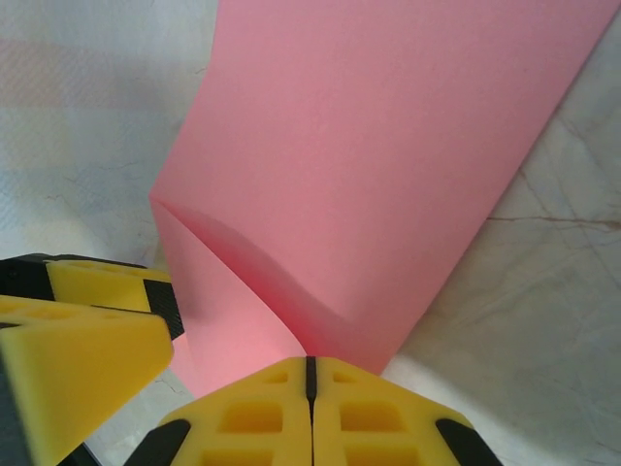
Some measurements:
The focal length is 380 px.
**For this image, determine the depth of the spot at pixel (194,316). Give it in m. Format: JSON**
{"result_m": 0.143}

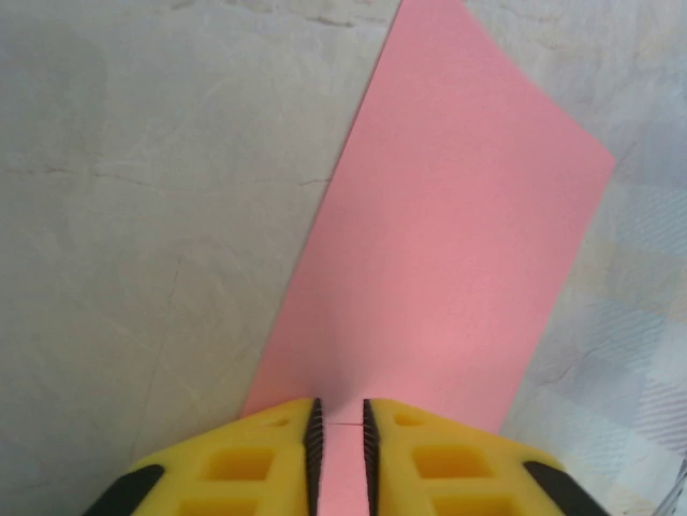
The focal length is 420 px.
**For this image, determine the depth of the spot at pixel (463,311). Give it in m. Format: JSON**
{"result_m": 0.120}

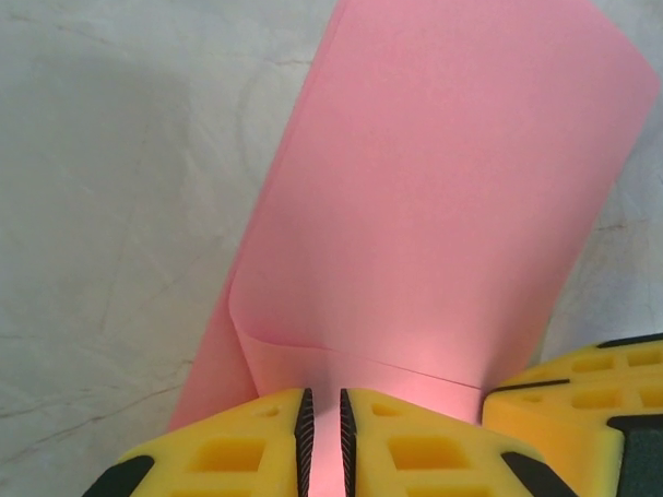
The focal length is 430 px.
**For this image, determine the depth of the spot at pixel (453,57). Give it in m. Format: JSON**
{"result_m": 0.091}

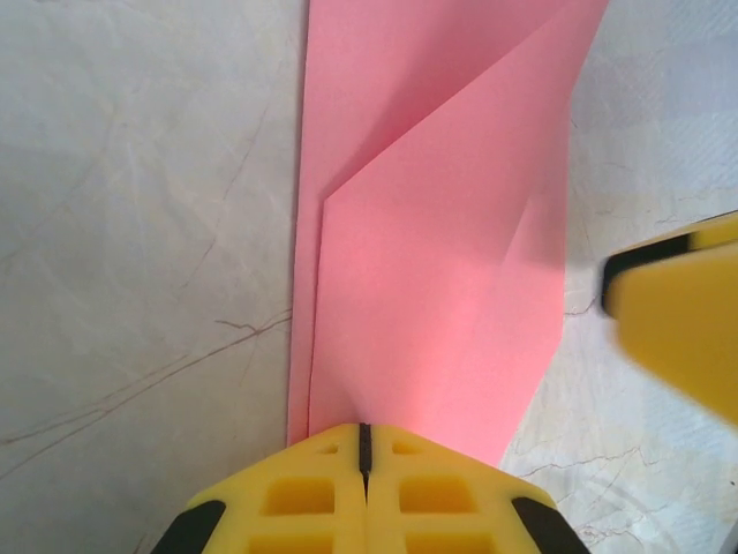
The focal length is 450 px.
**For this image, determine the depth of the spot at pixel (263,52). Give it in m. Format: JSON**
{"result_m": 0.075}

